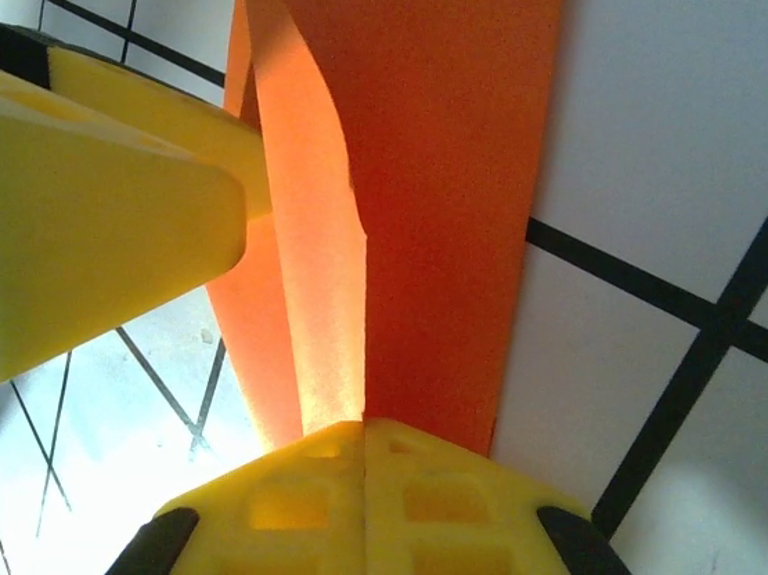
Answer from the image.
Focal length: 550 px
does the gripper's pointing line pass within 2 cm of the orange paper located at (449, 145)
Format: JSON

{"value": false}

